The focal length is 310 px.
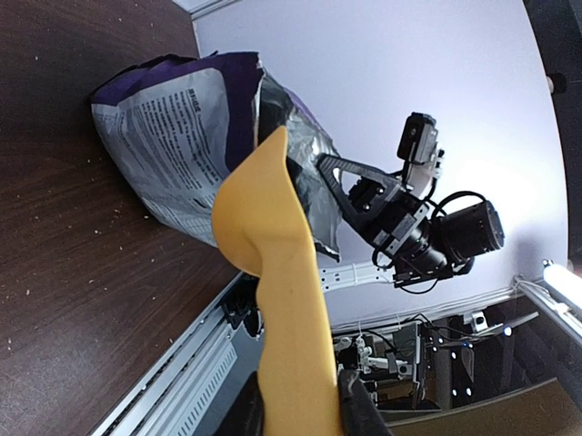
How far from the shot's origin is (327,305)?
858 mm

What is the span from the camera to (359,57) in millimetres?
700

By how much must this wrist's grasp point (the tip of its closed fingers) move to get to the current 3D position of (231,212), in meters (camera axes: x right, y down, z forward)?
(-0.031, -0.060, 0.042)

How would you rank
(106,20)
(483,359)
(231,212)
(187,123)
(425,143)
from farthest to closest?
(483,359) → (106,20) → (425,143) → (187,123) → (231,212)

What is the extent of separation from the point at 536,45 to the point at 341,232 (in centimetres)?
81.8

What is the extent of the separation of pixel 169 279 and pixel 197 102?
0.298m

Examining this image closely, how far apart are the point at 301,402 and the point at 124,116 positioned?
12.13 inches

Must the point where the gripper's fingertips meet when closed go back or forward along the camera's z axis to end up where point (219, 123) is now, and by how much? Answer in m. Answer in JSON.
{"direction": "forward", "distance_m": 0.143}

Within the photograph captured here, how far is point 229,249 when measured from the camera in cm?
13.9

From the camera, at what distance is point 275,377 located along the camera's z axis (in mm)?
78

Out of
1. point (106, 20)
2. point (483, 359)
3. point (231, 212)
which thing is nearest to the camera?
point (231, 212)

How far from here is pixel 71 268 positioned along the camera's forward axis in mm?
264

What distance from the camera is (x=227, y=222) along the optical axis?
5.35 inches

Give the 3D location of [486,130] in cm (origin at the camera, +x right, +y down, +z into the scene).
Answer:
(49.8, -25.8, 68.5)

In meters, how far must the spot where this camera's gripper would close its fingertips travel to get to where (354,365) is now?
1.430

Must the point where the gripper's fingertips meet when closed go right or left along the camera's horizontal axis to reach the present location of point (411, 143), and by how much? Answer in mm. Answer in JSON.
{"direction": "right", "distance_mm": 116}

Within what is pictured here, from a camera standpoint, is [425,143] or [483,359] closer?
[425,143]

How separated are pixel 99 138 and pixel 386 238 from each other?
14.81 inches

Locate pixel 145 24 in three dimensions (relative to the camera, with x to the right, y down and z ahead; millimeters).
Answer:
(-305, -402, 462)

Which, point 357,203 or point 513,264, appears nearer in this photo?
point 357,203

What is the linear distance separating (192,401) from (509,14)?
117.7 centimetres

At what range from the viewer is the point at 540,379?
2.652m

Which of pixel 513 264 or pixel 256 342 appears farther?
pixel 513 264

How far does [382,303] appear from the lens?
831 mm

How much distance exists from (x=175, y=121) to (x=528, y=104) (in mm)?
884

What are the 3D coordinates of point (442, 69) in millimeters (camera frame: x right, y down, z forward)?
(375, -413, 670)

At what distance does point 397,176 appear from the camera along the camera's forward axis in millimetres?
326
